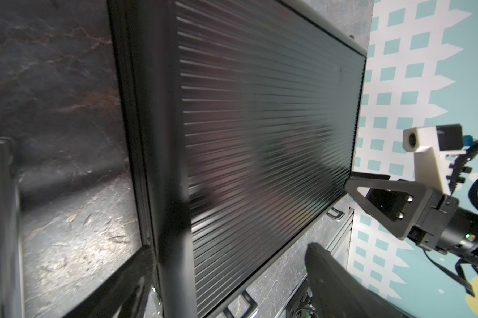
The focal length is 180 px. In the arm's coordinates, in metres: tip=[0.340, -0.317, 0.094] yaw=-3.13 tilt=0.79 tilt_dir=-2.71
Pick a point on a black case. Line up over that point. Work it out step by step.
Black case: at (240, 77)
Where the gripper would land: (209, 237)
Offset right in the picture ~ 0.026 m
Offset up in the picture ~ 0.090 m
Picture right, in the arm's axes = (cos(yaw), sin(yaw)) = (cos(-3.13), sin(-3.13)) = (-1.000, -0.012)
Picture up, in the arm's axes = (-sin(yaw), cos(yaw)) = (0.012, -1.000)
Move = offset right * picture right + offset up * picture up = 0.026 * (-1.000, -0.012) + 0.090 * (0.012, -1.000) = (-0.025, -0.090) m
Target = tip + move = (0.340, -0.317) + (-0.025, -0.090) = (0.315, -0.407) m
Distance to move = sqrt((-0.025)**2 + (-0.090)**2) = 0.093 m
Lined up already (within 0.02 m)? 0.093 >= 0.02, so no
